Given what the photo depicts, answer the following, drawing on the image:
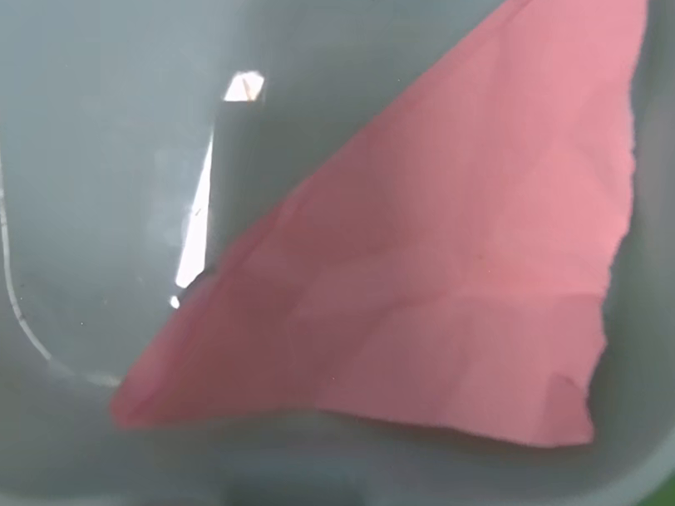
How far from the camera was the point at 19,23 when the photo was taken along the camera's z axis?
0.285 ft

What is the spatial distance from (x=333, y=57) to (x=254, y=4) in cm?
1.6

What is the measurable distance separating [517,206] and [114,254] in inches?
2.75

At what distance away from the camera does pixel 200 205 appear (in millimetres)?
95

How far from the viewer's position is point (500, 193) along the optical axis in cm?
9.8

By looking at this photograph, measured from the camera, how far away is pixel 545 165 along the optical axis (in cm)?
9.7

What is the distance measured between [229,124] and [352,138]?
21mm

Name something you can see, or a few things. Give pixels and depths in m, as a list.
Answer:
- dustpan (120, 42): 0.089 m

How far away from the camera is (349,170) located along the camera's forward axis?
9.4 cm

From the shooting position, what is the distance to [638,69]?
0.317ft

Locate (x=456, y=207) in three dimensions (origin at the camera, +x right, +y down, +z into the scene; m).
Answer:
(0.020, -0.008, 0.097)

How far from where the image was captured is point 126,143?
0.301ft

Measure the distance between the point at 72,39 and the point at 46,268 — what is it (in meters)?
0.037

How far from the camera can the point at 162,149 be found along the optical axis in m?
0.093

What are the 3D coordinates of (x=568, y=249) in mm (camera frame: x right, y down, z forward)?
(39, -1, 99)
